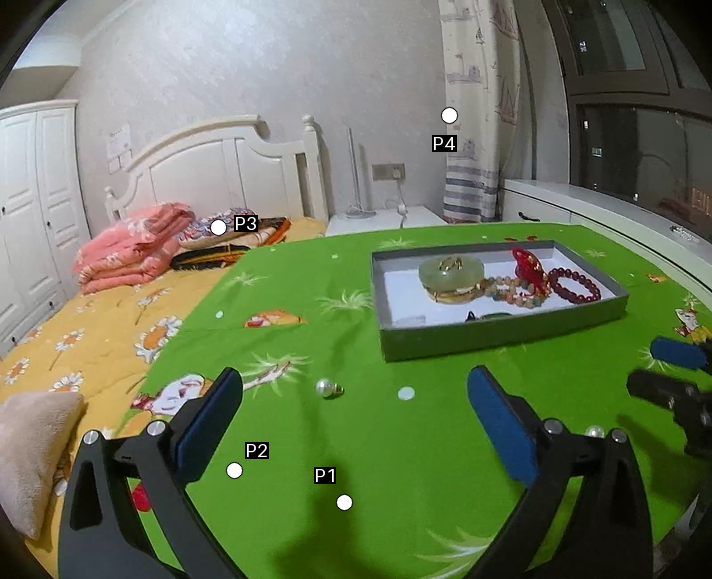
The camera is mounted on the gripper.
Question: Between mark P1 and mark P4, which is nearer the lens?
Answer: mark P1

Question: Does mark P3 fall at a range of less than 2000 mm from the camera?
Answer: yes

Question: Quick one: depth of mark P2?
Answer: 138 mm

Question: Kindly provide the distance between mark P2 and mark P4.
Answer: 1369 mm

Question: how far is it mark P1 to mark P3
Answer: 1108 mm

